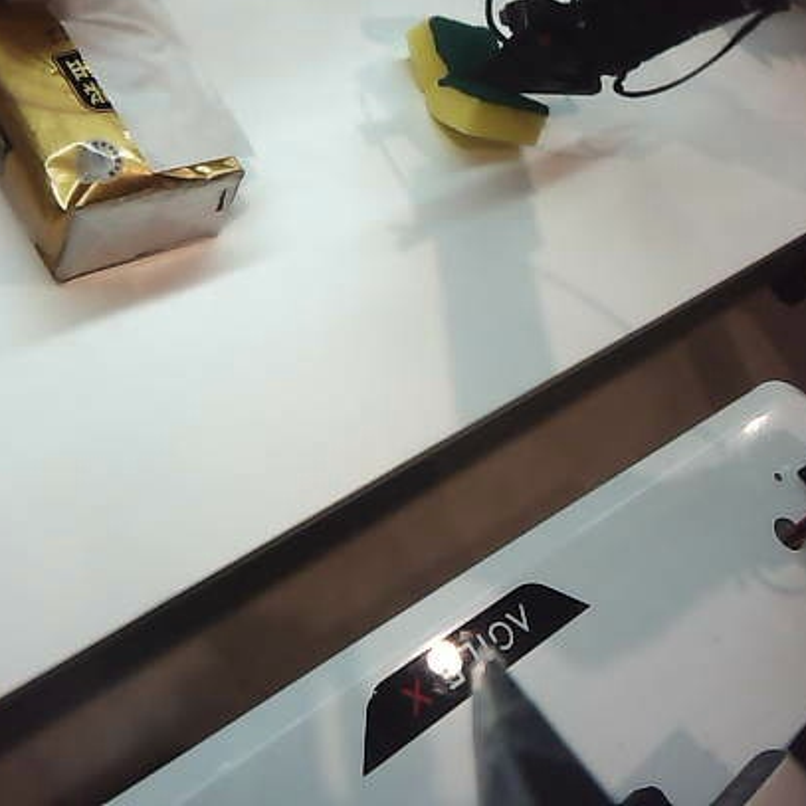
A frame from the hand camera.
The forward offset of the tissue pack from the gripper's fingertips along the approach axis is 344 mm.
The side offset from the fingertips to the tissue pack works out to 111 mm left.
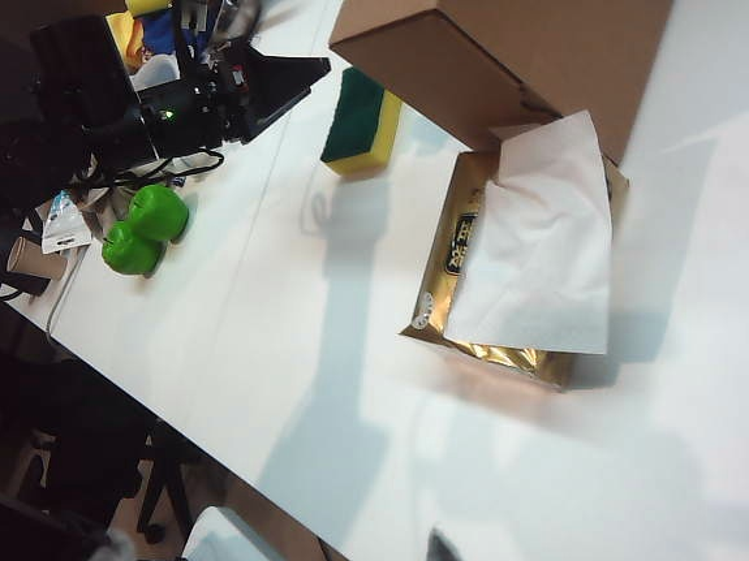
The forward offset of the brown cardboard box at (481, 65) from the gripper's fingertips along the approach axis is 262 mm.
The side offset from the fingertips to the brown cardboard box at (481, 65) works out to 75 mm right.
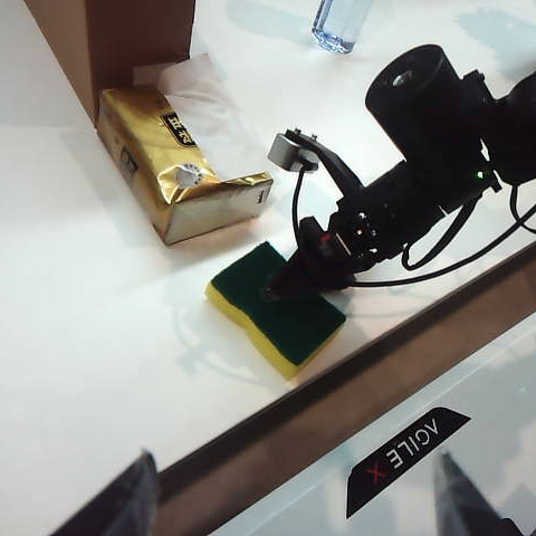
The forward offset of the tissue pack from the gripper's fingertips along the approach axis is 328 mm.
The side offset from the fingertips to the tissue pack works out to 121 mm left.
